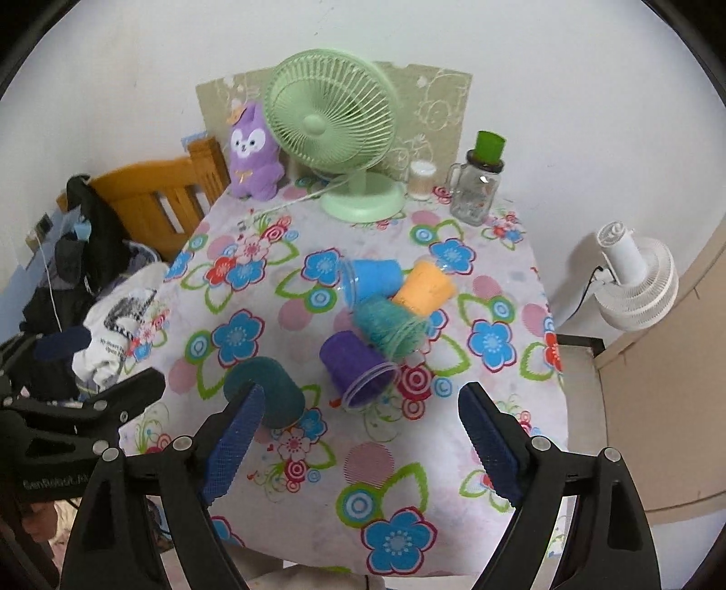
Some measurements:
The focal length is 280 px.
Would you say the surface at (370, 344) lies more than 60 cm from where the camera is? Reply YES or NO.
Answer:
NO
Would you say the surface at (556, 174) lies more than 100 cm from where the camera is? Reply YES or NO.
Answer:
NO
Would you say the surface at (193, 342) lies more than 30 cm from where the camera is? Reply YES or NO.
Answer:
YES
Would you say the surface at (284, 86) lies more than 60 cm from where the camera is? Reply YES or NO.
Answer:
NO
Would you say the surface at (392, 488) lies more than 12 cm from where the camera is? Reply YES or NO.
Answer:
YES
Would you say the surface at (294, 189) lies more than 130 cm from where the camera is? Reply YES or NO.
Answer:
NO
